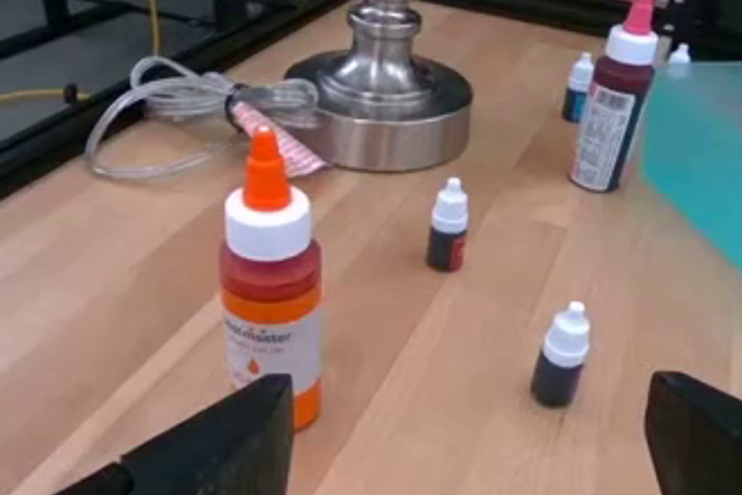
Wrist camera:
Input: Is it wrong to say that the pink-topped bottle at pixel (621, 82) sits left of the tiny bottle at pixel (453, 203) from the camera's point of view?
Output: Yes.
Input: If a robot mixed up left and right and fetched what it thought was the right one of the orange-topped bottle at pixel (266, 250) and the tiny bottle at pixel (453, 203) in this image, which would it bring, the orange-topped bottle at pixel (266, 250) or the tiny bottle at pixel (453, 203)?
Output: The orange-topped bottle.
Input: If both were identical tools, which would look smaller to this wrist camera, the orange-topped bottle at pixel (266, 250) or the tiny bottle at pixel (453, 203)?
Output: The tiny bottle.
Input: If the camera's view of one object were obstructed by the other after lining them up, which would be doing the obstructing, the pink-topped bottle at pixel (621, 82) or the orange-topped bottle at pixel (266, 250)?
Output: The orange-topped bottle.
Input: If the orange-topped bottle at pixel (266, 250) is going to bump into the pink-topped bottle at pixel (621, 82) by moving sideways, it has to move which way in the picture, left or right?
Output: Right.
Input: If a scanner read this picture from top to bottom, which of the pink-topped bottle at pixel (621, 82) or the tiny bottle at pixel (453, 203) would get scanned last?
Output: The tiny bottle.
